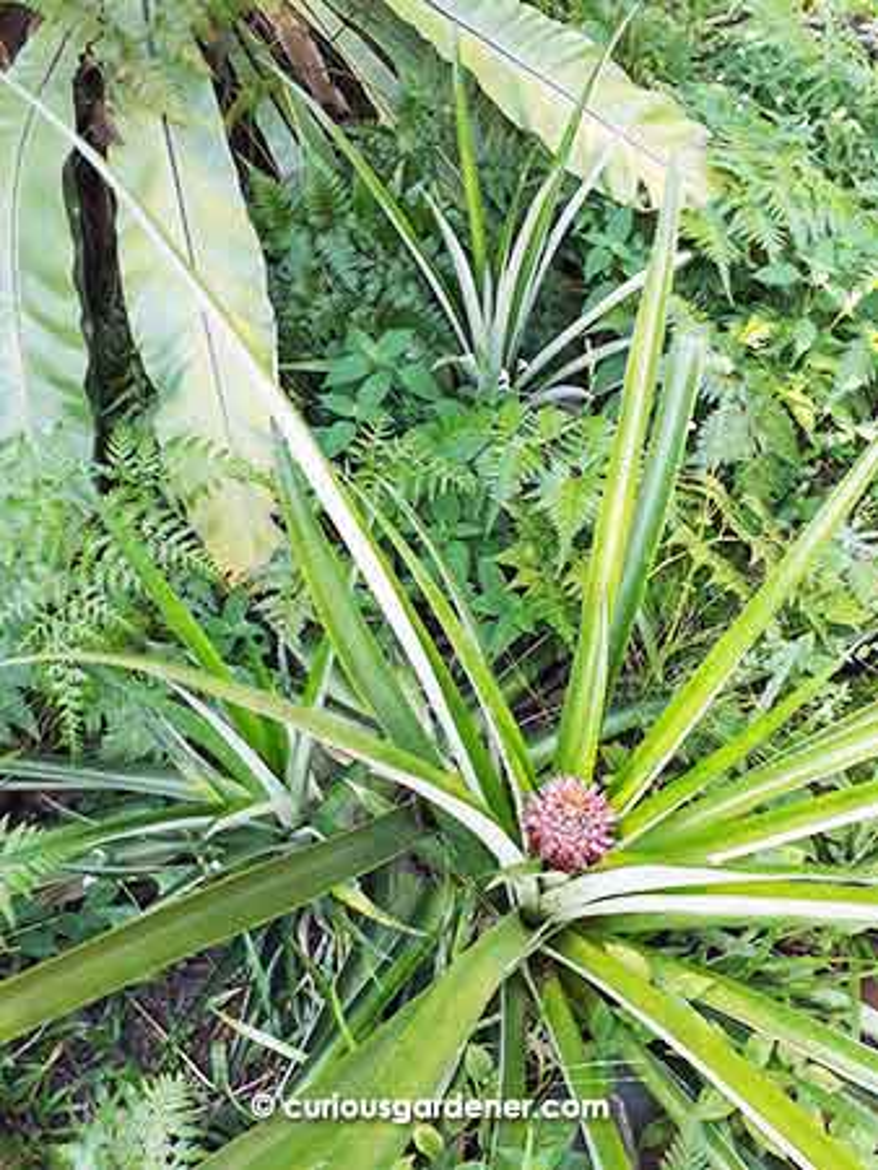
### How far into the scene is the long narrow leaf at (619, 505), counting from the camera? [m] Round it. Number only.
1.6

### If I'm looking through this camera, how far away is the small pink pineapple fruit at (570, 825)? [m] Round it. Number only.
1.6

